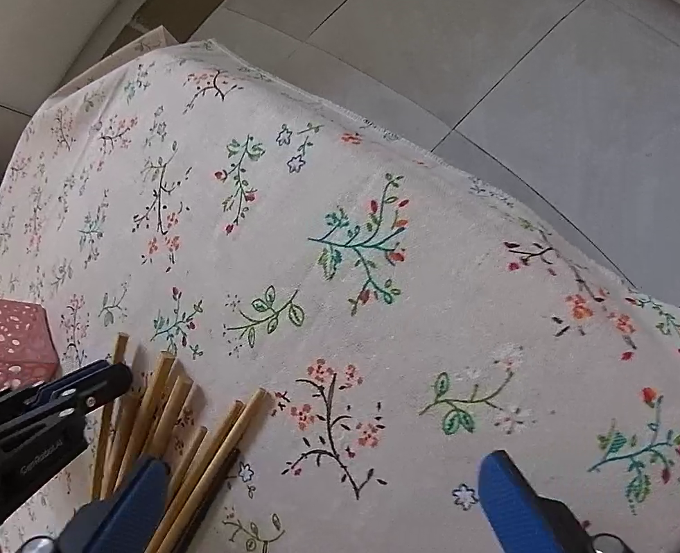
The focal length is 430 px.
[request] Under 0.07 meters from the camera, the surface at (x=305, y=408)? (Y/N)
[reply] N
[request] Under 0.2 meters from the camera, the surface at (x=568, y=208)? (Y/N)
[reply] N
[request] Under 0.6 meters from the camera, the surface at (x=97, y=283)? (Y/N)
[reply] Y
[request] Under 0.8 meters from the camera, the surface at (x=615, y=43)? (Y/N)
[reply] Y
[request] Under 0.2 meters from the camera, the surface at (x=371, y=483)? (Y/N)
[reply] Y
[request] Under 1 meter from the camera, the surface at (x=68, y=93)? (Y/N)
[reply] Y
